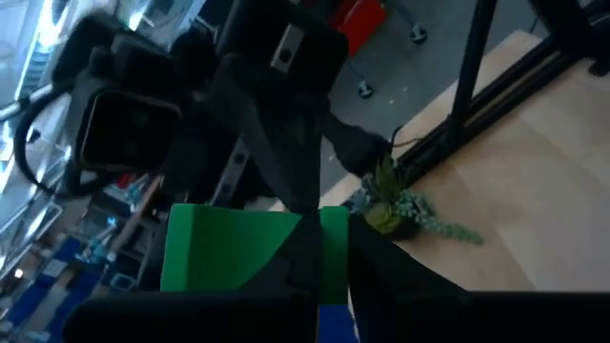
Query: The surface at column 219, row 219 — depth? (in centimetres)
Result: Roughly 10.5 cm from the viewpoint.
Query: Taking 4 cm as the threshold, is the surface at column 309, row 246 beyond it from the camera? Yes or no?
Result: Yes.
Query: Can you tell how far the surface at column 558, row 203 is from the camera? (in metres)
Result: Close to 0.392 m.
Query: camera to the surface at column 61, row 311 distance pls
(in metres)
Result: Around 4.054 m.
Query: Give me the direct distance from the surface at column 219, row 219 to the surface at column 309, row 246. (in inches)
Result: roughly 1.6 in
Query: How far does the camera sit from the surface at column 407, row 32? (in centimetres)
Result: The surface at column 407, row 32 sits about 273.1 cm away.
